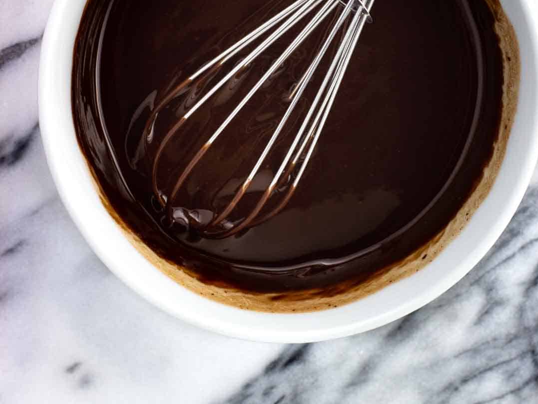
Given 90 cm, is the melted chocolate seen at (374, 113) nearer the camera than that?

yes

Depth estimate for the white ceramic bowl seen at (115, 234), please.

36.2 cm

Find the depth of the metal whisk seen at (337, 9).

38.2 cm

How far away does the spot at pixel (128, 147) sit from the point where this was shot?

38.8 cm

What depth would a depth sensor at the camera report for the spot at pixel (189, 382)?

40.3 cm

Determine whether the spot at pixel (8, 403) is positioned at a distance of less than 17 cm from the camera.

no

